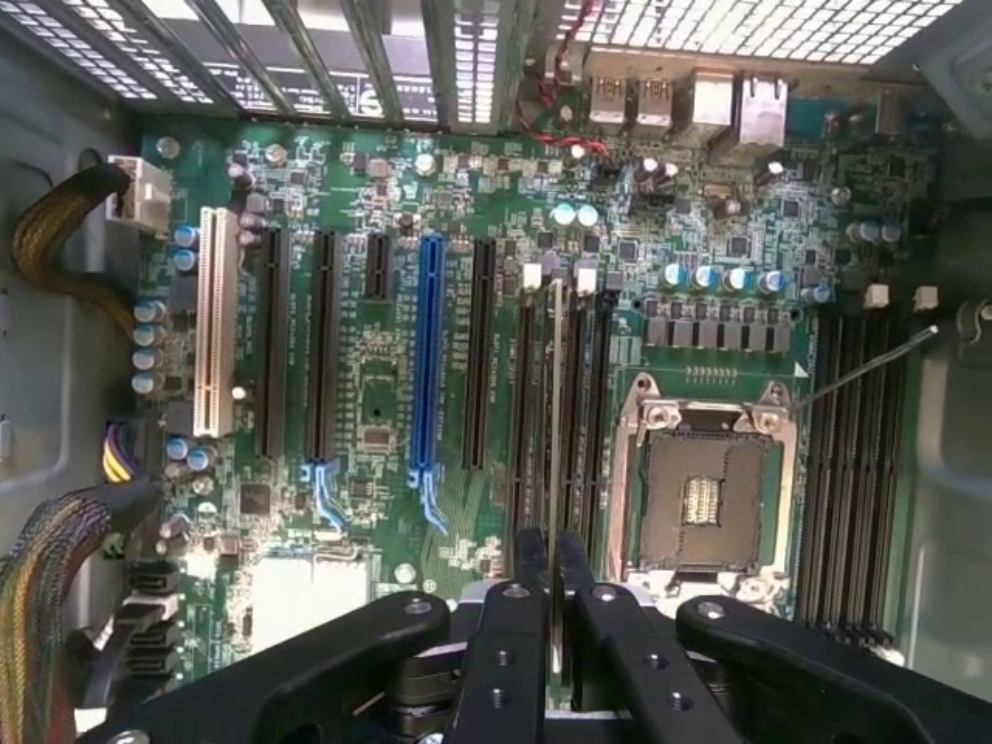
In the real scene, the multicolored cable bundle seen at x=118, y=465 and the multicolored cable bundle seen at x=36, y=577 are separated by 4.9cm, point to point.
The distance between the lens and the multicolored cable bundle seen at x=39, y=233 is 16.8cm.
